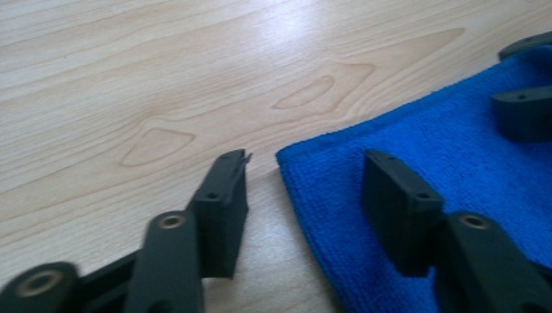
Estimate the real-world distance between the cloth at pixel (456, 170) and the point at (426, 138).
1.6 cm
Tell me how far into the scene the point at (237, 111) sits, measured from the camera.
12.9 cm
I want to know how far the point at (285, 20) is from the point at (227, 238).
13.5 cm
